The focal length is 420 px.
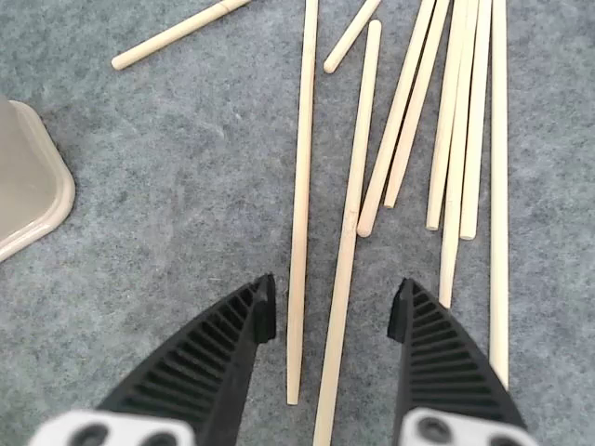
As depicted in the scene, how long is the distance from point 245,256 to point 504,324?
0.322ft

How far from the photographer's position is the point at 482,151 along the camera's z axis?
0.559ft

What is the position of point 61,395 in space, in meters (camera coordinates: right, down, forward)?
(-0.092, 0.065, 0.158)

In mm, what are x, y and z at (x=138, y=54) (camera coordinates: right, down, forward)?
(-79, -79, 197)

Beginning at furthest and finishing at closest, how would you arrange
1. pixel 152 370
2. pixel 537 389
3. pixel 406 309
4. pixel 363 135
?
pixel 363 135 > pixel 537 389 > pixel 406 309 > pixel 152 370

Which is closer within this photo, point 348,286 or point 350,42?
point 348,286

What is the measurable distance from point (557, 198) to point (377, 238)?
71mm

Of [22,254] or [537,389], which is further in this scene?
[22,254]

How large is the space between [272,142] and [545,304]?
0.402 feet

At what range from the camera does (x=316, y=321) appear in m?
0.157

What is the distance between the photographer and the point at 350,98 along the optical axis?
0.602 feet

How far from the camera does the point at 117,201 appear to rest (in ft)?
0.591

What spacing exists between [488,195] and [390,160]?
4.0 cm

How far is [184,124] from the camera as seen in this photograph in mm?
187

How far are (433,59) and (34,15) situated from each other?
0.202 m

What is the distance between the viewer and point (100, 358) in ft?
0.528

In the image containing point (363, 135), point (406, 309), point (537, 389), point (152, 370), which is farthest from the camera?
point (363, 135)

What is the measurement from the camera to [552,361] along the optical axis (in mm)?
146

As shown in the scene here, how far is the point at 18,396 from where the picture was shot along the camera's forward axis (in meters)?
0.160

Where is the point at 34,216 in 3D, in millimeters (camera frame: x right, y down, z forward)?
(-112, -3, 174)

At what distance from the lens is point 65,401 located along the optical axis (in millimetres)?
157

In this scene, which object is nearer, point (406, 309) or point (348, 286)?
point (406, 309)
